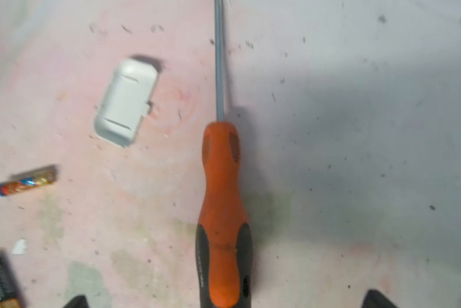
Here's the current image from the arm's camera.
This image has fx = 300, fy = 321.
Prompt: Looking at a transparency of this image from its reverse side, is the small white cover located at <126, 101> to the left or right?
Response: Right.

Prompt: Laying a cloth over one half of the frame, left or right, which half leaves the small white cover located at <126, 101> covered?
Response: Left.

